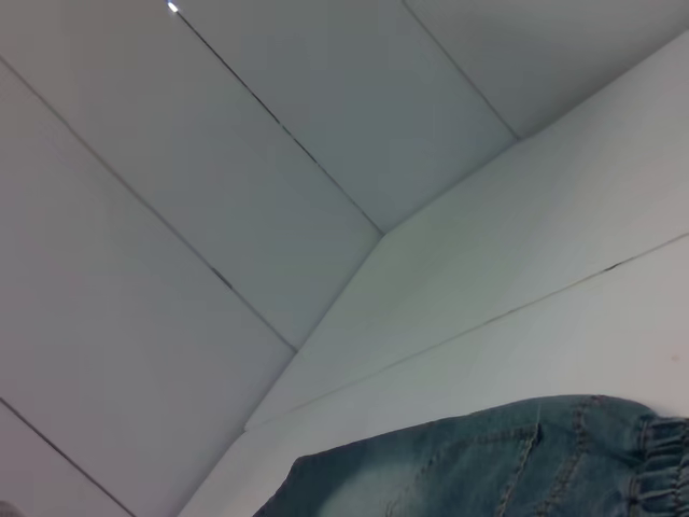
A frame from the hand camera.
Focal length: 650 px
farthest of the shorts @ column 463, row 464 and pixel column 200, row 153: pixel column 200, row 153
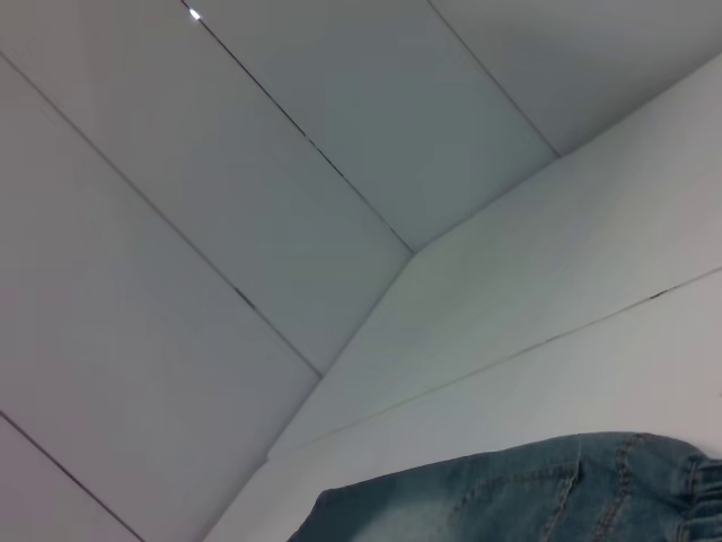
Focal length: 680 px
farthest of the shorts @ column 507, row 496 and pixel column 304, row 154: pixel column 304, row 154
